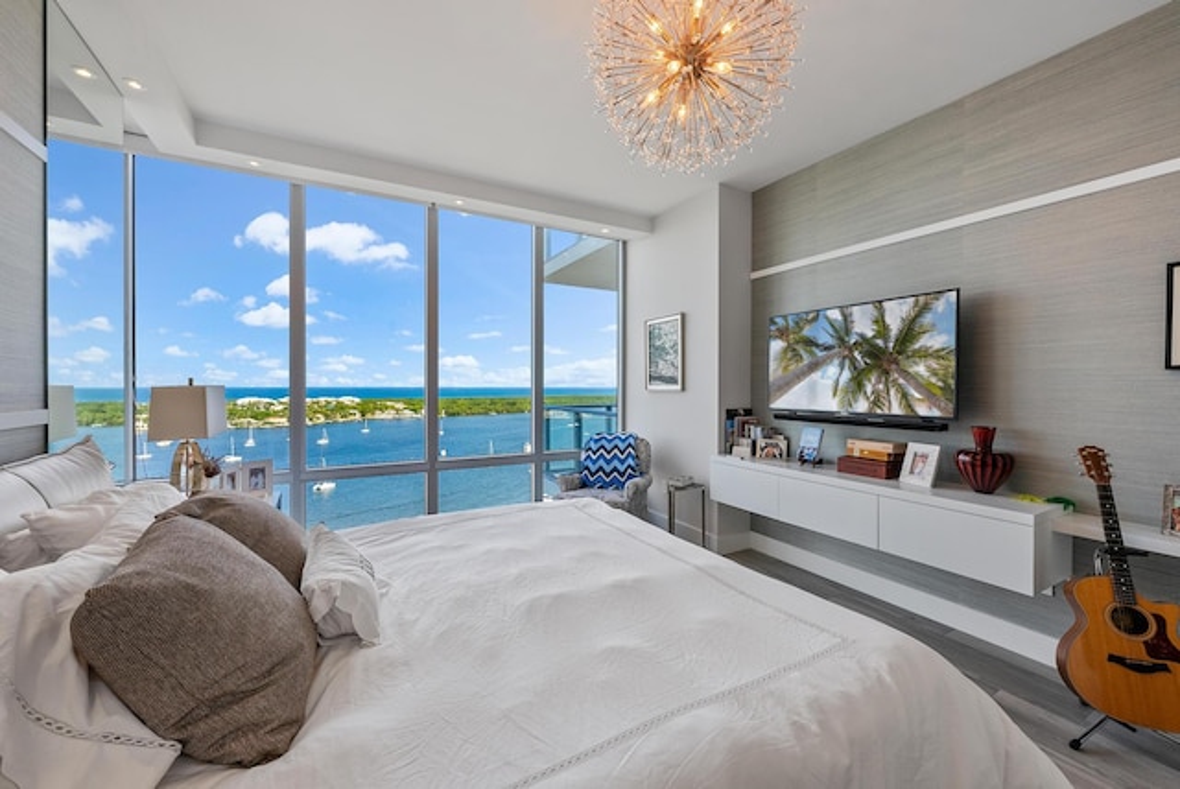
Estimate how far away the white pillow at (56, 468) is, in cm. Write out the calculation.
Edges: (5, 470), (94, 439)
Actual span ~ 28.9 cm
Span in the image = sqrt((94 - 5)**2 + (470 - 439)**2) = 94 px
Focal length ~ 480 px
Depth = focal length * actual span / span in the image = 480 * 28.9 / 94 = 147.6 cm
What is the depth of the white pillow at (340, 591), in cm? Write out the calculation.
Edges: (325, 526), (325, 640)
Actual span ~ 28.9 cm
Span in the image = 640 - 526 = 114 px
Depth = focal length * actual span / span in the image = 480 * 28.9 / 114 = 121.7 cm
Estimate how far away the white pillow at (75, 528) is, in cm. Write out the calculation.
Edges: (28, 529), (127, 497)
Actual span ~ 25.9 cm
Span in the image = sqrt((127 - 28)**2 + (529 - 497)**2) = 104 px
Depth = focal length * actual span / span in the image = 480 * 25.9 / 104 = 119.5 cm
